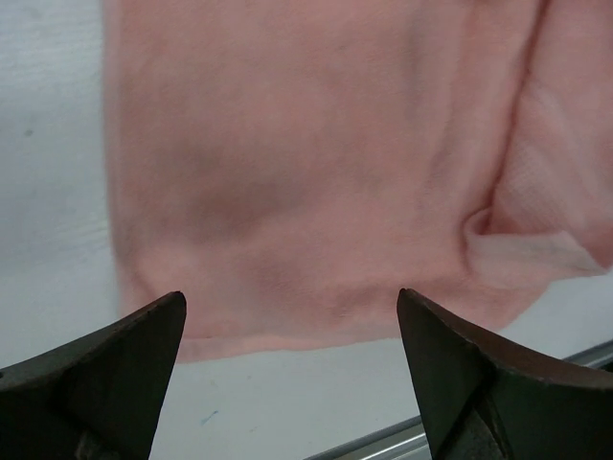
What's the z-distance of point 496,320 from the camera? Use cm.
About 29.7 cm.
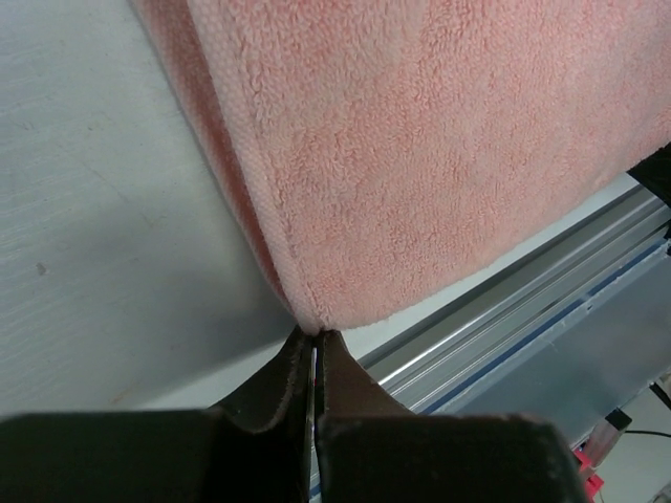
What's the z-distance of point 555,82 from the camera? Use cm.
About 12.3 cm.
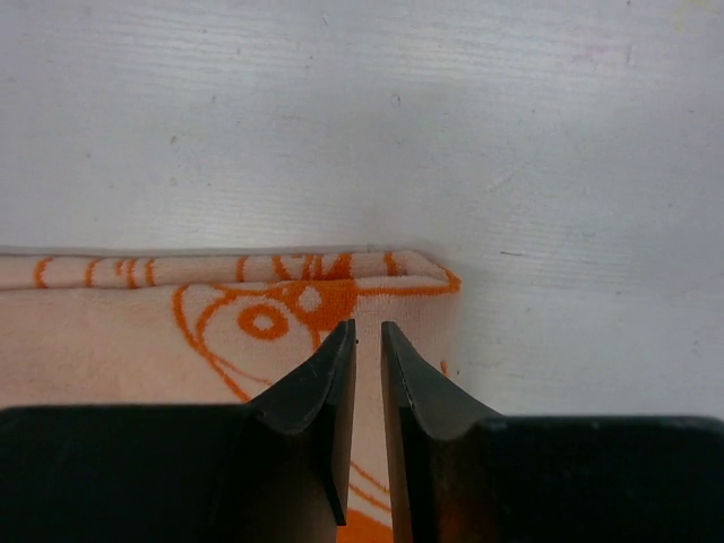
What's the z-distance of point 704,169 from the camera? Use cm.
About 17.8 cm.
